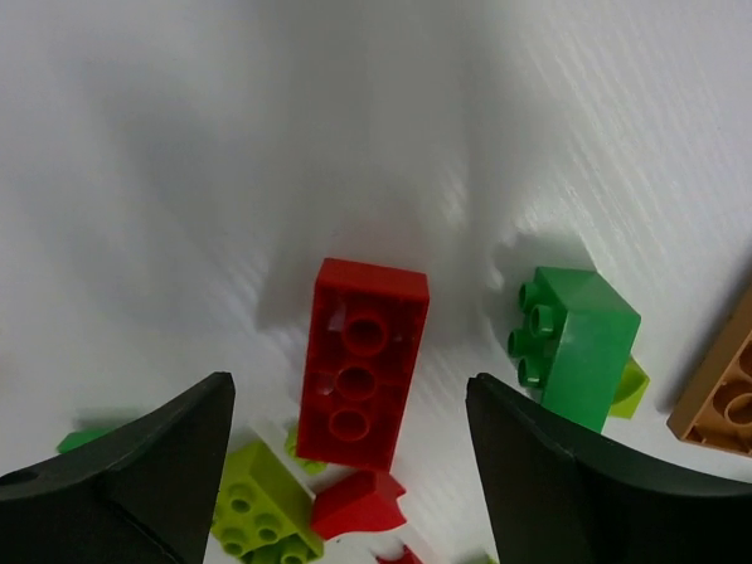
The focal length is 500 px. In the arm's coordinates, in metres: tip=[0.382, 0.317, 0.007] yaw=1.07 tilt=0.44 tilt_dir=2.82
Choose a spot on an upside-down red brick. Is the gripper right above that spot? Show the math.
Upside-down red brick: at (362, 360)
Spot straight below the gripper: (349, 378)
Gap right in the image: about 0.004 m
Gap up in the image: about 0.006 m
Image right, in the arm's axes = (cos(yaw), sin(yaw)) = (cos(1.07), sin(1.07)) = (0.480, 0.877)
Image up, in the arm's axes = (-sin(yaw), cos(yaw)) = (-0.877, 0.480)
Move = gap right * image right + gap up * image up = 0.004 * (0.480, 0.877) + 0.006 * (-0.877, 0.480) = (-0.003, 0.006) m
New position = tip + move = (0.382, 0.317) + (-0.003, 0.006) = (0.379, 0.323) m
Distance to move = sqrt((-0.003)^2 + 0.006^2) = 0.007 m
Lined up (within 0.02 m)? 0.007 < 0.02, so yes
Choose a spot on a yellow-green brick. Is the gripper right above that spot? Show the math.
Yellow-green brick: at (262, 514)
Spot straight below the gripper: (349, 378)
Gap right in the image: about -0.032 m
Gap up in the image: about -0.061 m
Image right, in the arm's axes = (cos(yaw), sin(yaw)) = (cos(1.07), sin(1.07)) = (0.480, 0.877)
Image up, in the arm's axes = (-sin(yaw), cos(yaw)) = (-0.877, 0.480)
Move = gap right * image right + gap up * image up = -0.032 * (0.480, 0.877) + (-0.061) * (-0.877, 0.480) = (0.038, -0.057) m
New position = tip + move = (0.382, 0.317) + (0.038, -0.057) = (0.420, 0.260) m
Distance to move = sqrt(0.038^2 + (-0.057)^2) = 0.069 m
Lined up (within 0.02 m)? 0.069 >= 0.02, so no
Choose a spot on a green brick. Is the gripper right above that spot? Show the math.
Green brick: at (576, 341)
Spot straight below the gripper: (349, 378)
Gap right in the image: about 0.060 m
Gap up in the image: about 0.020 m
Image right, in the arm's axes = (cos(yaw), sin(yaw)) = (cos(1.07), sin(1.07)) = (0.480, 0.877)
Image up, in the arm's axes = (-sin(yaw), cos(yaw)) = (-0.877, 0.480)
Move = gap right * image right + gap up * image up = 0.060 * (0.480, 0.877) + 0.020 * (-0.877, 0.480) = (0.011, 0.062) m
New position = tip + move = (0.382, 0.317) + (0.011, 0.062) = (0.393, 0.379) m
Distance to move = sqrt(0.011^2 + 0.062^2) = 0.063 m
Lined up (within 0.02 m)? 0.063 >= 0.02, so no
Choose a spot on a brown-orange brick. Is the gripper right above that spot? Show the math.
Brown-orange brick: at (721, 397)
Spot straight below the gripper: (349, 378)
Gap right in the image: about 0.118 m
Gap up in the image: about -0.009 m
Image right, in the arm's axes = (cos(yaw), sin(yaw)) = (cos(1.07), sin(1.07)) = (0.480, 0.877)
Image up, in the arm's axes = (-sin(yaw), cos(yaw)) = (-0.877, 0.480)
Move = gap right * image right + gap up * image up = 0.118 * (0.480, 0.877) + (-0.009) * (-0.877, 0.480) = (0.065, 0.099) m
New position = tip + move = (0.382, 0.317) + (0.065, 0.099) = (0.447, 0.416) m
Distance to move = sqrt(0.065^2 + 0.099^2) = 0.118 m
Lined up (within 0.02 m)? 0.118 >= 0.02, so no
